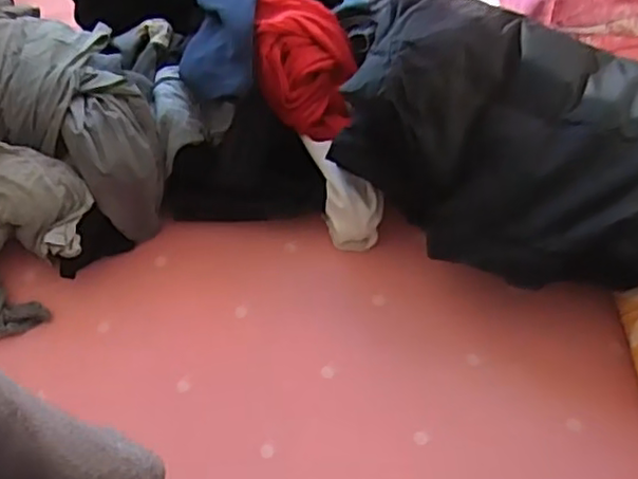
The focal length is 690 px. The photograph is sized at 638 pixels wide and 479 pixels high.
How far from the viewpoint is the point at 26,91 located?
96.8 cm

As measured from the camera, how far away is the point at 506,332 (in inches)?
40.38

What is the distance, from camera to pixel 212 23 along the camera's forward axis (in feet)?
3.503

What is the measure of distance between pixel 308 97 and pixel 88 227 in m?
0.389

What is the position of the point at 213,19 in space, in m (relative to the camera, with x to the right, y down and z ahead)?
(-0.165, -0.344, 1.066)

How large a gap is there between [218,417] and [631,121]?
27.78 inches

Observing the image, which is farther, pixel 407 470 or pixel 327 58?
pixel 327 58

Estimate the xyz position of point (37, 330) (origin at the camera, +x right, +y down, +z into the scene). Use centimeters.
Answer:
(-42.1, 13.6, 100.3)

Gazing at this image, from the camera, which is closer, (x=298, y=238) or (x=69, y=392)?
(x=69, y=392)

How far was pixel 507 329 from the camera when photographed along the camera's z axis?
102.7 centimetres

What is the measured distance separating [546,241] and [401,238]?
24.0cm

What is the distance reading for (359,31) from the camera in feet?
3.647

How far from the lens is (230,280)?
106.3 cm

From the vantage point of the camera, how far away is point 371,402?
3.238ft

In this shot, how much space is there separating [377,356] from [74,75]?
1.989 feet

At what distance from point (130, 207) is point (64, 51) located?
26.3 centimetres

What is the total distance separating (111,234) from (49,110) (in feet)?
0.671

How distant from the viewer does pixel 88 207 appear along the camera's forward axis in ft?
3.258

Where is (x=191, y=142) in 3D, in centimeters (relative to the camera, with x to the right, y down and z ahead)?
(-19.0, -14.5, 101.7)

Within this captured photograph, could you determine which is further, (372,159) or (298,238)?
(298,238)

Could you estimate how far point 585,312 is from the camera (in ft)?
3.397
